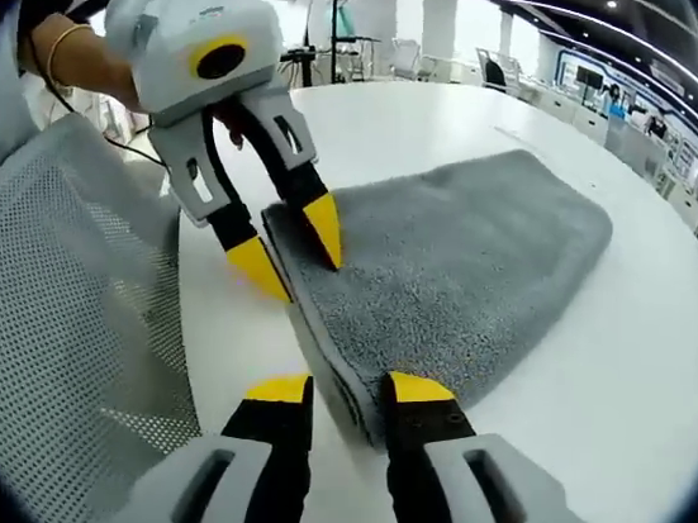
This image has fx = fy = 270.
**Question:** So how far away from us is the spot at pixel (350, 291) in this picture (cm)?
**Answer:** 15.9 cm

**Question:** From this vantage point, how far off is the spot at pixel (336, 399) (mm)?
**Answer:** 125 mm

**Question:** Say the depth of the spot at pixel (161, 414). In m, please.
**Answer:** 0.103 m

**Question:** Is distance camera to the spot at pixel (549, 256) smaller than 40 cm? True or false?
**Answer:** true

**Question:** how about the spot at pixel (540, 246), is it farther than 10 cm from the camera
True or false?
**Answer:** true

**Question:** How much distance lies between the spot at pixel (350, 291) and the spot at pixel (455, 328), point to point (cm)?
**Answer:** 6.5 cm

